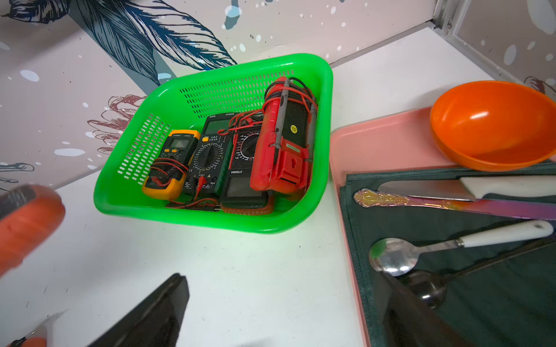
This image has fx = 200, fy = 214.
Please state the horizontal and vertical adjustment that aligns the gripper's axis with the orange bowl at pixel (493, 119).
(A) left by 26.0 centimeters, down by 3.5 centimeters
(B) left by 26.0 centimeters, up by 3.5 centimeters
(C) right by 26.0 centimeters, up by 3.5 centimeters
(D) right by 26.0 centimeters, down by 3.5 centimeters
C
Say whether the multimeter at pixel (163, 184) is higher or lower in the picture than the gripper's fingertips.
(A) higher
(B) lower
A
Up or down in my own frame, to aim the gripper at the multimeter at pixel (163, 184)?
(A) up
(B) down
B
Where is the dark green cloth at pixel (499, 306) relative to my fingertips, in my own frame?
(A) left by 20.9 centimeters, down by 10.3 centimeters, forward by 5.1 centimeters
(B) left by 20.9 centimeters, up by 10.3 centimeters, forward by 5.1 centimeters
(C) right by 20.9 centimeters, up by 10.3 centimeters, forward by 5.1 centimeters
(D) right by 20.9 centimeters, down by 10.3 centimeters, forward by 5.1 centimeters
D
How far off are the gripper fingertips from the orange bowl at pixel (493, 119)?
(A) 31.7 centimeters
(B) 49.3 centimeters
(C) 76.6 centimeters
A
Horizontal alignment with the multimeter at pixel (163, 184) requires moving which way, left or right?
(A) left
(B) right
A
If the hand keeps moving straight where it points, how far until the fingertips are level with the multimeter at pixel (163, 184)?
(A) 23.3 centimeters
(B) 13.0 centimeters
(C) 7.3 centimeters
A
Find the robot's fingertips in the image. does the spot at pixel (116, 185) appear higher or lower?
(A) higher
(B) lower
A
